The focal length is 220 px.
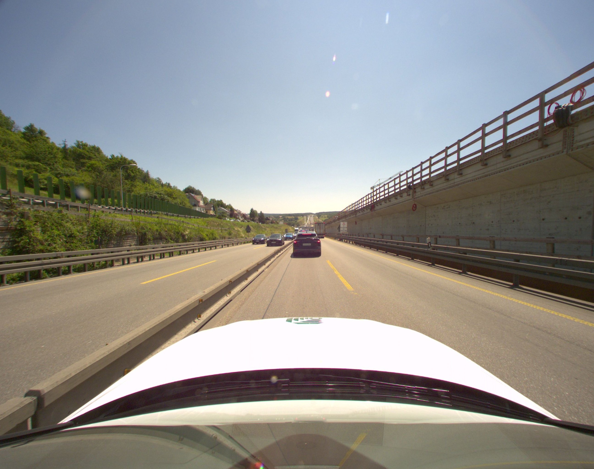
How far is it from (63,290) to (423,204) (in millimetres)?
19745

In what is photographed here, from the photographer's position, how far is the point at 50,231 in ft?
31.0

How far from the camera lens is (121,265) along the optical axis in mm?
11461

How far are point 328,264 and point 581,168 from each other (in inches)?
363

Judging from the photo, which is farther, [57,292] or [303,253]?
[303,253]

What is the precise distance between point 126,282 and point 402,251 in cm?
1477

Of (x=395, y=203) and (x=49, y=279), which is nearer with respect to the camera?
(x=49, y=279)

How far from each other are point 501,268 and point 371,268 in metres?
4.04

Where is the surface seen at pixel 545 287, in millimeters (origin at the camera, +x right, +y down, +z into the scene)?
(6654, 1469, 6060)

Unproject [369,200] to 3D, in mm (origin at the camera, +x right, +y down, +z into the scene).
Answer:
(8825, -4180, 28887)

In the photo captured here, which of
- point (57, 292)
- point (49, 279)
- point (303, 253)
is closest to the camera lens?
point (57, 292)

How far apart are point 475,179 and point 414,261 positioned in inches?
193

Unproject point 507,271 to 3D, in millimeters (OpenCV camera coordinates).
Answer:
(5688, 1034, 6122)

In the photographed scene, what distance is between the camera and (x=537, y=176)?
28.0 ft

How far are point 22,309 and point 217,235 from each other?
2537 centimetres

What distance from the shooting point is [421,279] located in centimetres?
701

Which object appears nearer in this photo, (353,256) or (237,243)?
(353,256)

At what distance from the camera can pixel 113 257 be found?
1092cm

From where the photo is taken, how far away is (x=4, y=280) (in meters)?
7.18

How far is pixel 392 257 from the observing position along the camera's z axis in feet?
41.8

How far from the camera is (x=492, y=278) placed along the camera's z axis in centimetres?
701

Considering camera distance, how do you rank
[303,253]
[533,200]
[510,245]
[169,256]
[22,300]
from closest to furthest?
[22,300] < [533,200] < [510,245] < [303,253] < [169,256]

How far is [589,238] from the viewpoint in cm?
724
